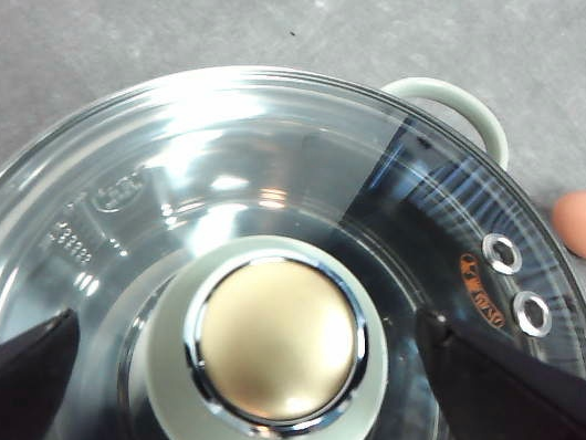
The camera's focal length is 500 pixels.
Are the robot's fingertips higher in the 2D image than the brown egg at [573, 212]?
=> No.
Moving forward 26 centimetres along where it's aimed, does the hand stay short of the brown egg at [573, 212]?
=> No
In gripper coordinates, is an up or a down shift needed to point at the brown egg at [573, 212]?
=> Down.
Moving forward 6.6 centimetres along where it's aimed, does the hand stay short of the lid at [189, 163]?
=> Yes
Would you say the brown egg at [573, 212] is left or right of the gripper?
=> Right!
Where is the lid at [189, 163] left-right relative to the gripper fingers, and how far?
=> 2.7 centimetres left.
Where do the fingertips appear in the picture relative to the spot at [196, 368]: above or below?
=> Above.
